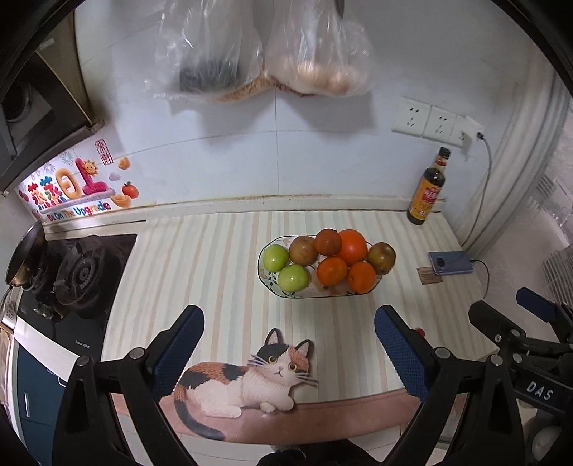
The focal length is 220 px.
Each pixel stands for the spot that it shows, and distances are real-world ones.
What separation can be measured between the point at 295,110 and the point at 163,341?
44.6 centimetres

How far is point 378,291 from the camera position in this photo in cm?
44.8

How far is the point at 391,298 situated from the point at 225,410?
0.407 meters

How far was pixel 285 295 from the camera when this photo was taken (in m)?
0.425

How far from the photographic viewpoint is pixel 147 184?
0.503m

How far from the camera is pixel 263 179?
0.529m

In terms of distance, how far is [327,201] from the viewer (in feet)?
1.901

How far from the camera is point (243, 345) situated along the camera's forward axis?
38.0cm

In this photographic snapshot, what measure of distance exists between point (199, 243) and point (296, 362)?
0.368 meters

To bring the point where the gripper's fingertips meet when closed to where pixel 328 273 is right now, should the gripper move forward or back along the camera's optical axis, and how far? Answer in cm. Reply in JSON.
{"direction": "forward", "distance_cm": 28.3}

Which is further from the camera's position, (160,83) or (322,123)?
(322,123)

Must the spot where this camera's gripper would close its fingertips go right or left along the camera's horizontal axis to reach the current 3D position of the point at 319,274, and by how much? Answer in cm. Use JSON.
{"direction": "right", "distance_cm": 6.2}

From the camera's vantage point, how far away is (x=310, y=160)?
488 mm

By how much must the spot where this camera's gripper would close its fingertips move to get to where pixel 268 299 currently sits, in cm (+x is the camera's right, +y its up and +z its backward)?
(-4.0, -8.0, -30.9)

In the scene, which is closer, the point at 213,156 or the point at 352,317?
the point at 352,317

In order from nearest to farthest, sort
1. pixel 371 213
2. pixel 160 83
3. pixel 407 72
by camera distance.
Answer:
1. pixel 160 83
2. pixel 407 72
3. pixel 371 213

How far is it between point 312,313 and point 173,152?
481 mm

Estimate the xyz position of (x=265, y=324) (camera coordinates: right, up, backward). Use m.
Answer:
(-0.043, -0.158, -0.407)

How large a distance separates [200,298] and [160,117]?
41.1cm

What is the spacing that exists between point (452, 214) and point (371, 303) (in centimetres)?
48.7

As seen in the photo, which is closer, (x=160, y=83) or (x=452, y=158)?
(x=160, y=83)

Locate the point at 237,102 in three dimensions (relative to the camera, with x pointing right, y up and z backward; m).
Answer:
(-0.101, 0.282, -0.363)

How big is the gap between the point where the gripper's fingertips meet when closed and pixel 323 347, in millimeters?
302

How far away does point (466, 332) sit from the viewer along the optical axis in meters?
0.365

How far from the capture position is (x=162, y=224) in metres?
0.573

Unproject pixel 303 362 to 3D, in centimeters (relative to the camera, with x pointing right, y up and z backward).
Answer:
(2.8, -21.7, -36.0)

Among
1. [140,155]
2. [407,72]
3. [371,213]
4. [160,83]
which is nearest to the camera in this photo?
[160,83]
